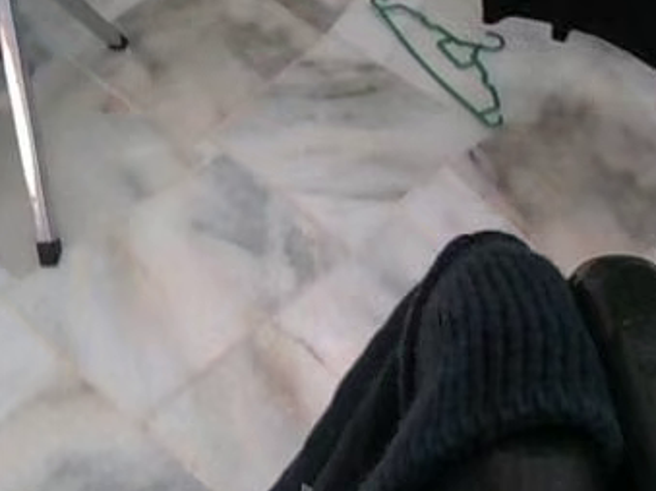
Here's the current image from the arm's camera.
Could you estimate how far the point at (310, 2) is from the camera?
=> Maybe 138.5 cm.
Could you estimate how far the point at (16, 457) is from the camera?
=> Maybe 88.6 cm.
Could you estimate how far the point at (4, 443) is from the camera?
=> Maybe 89.6 cm.
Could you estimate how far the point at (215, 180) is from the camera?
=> Maybe 113.0 cm.
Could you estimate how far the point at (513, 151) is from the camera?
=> Maybe 115.5 cm.
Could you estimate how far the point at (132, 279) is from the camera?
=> Maybe 102.7 cm.
